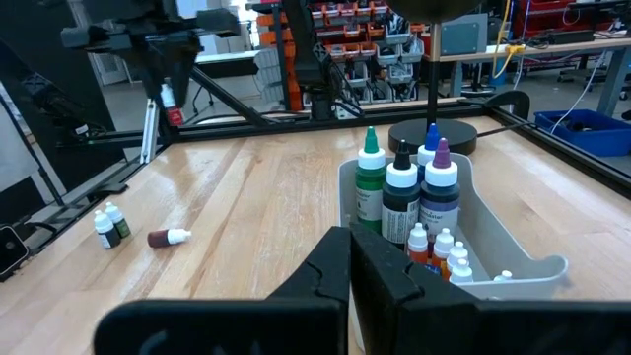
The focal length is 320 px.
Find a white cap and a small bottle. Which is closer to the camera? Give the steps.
White cap: at (460, 271), depth: about 24.9 cm
Small bottle: at (114, 215), depth: about 39.5 cm
Compare the depths: 24.9 < 39.5
Closer: white cap
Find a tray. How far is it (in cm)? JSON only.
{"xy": [498, 255], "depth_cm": 26.7}
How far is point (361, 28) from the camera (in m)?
1.99
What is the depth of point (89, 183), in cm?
246.1
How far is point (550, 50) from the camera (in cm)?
193.5
